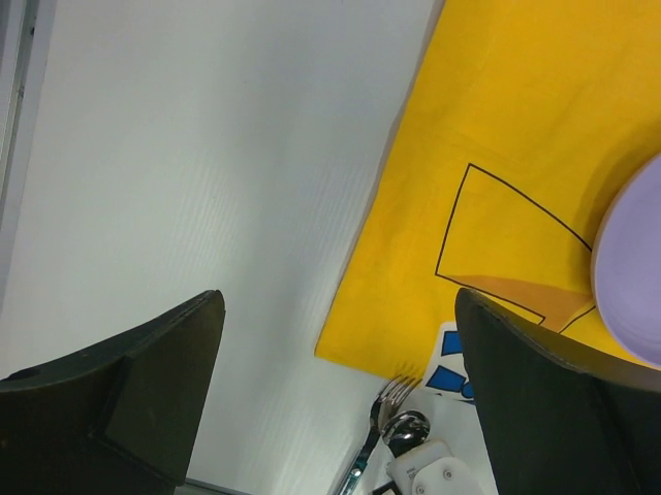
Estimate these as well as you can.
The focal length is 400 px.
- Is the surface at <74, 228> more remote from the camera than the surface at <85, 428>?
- Yes.
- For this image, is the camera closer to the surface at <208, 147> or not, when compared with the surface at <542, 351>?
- No.
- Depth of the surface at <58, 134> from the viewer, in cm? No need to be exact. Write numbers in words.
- Twenty-nine centimetres.
